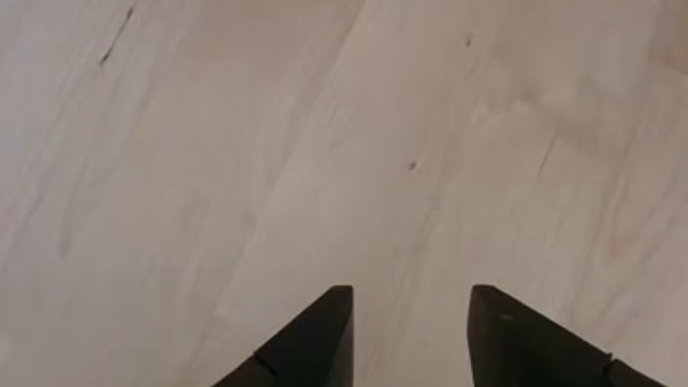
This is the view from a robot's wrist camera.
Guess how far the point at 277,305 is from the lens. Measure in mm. Estimated at 164 mm.
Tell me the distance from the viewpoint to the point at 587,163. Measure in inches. Approximately 7.1 in.
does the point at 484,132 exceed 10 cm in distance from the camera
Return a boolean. True
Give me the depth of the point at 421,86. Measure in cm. Somewhere near 18.5 cm.
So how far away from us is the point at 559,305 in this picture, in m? 0.167 m from the camera.
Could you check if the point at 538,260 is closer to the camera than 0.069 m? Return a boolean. False
